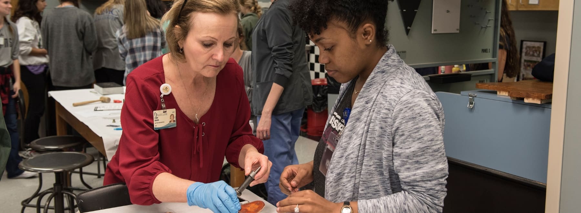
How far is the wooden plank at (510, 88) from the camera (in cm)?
205.9
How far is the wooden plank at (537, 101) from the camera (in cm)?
191.4
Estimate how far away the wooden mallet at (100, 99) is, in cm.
363.1
